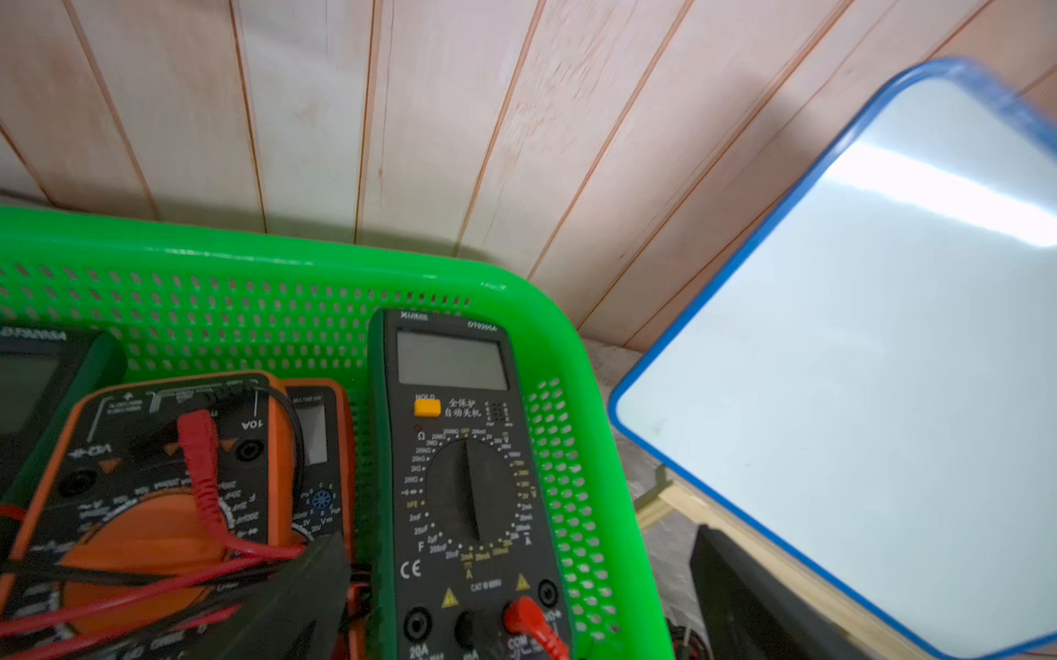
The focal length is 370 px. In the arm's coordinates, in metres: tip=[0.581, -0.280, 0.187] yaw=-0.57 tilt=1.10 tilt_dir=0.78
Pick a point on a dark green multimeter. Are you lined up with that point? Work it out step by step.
Dark green multimeter: pixel (463, 468)
Going straight down, the gripper lands at: (453, 566)
Offset right in the picture ≈ 0.002 m
Offset up in the picture ≈ 0.038 m
Picture right, in the arm's axes = (cos(yaw), sin(yaw)) = (cos(-0.57), sin(-0.57)) = (0.842, -0.540)
Picture up, in the arm's axes = (-sin(yaw), cos(yaw)) = (0.540, 0.842)
Move = offset right · picture right + offset up · picture up = 0.002 · (0.842, -0.540) + 0.038 · (0.540, 0.842) = (0.022, 0.031) m
Target = tip + move = (0.581, -0.280) + (0.022, 0.031) = (0.603, -0.249) m
Length of the move = √(0.022² + 0.031²) = 0.038 m
Lined up (within 0.02 m)? 0.038 ≥ 0.02, so no
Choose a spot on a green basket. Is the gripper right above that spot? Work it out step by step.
Green basket: pixel (229, 245)
Going straight down, the gripper lands at: (453, 566)
Offset right in the picture ≈ -0.123 m
Offset up in the picture ≈ 0.123 m
Picture right, in the arm's axes = (cos(yaw), sin(yaw)) = (cos(-0.57), sin(-0.57)) = (0.842, -0.540)
Picture up, in the arm's axes = (-sin(yaw), cos(yaw)) = (0.540, 0.842)
Move = offset right · picture right + offset up · picture up = -0.123 · (0.842, -0.540) + 0.123 · (0.540, 0.842) = (-0.037, 0.170) m
Target = tip + move = (0.581, -0.280) + (-0.037, 0.170) = (0.544, -0.110) m
Length of the move = √((-0.037)² + 0.170²) = 0.174 m
Lined up (within 0.02 m)? 0.174 ≥ 0.02, so no
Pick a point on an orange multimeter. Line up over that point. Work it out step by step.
Orange multimeter: pixel (160, 491)
Going straight down, the gripper lands at: (453, 566)
Offset right in the picture ≈ -0.109 m
Offset up in the picture ≈ 0.020 m
Picture right, in the arm's axes = (cos(yaw), sin(yaw)) = (cos(-0.57), sin(-0.57)) = (0.842, -0.540)
Picture up, in the arm's axes = (-sin(yaw), cos(yaw)) = (0.540, 0.842)
Move = offset right · picture right + offset up · picture up = -0.109 · (0.842, -0.540) + 0.020 · (0.540, 0.842) = (-0.081, 0.076) m
Target = tip + move = (0.581, -0.280) + (-0.081, 0.076) = (0.500, -0.204) m
Length of the move = √((-0.081)² + 0.076²) = 0.111 m
Lined up before moving (within 0.02 m)? 0.111 ≥ 0.02, so no
